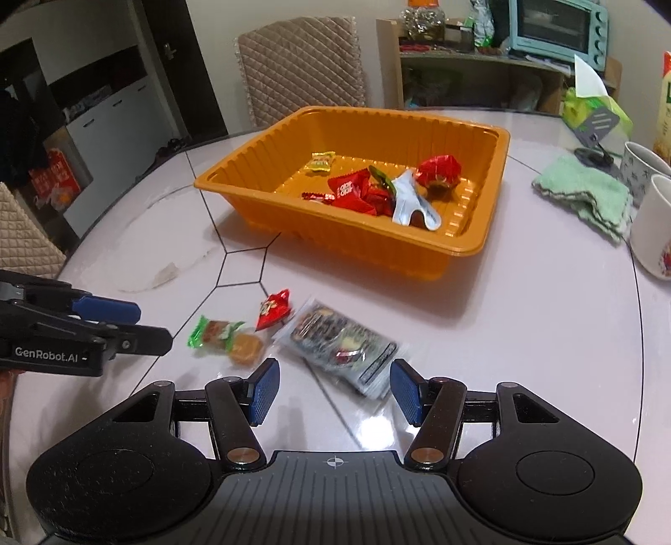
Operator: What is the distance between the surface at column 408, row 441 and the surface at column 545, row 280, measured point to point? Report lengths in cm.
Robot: 18.0 cm.
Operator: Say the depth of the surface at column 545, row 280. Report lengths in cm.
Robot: 22.8 cm.
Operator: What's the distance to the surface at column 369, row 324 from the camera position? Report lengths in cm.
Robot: 23.3 cm.
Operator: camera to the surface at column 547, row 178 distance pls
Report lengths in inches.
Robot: 11.3 in.
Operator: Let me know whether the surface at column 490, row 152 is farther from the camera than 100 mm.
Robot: Yes.
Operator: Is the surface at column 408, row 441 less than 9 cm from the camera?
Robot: No.
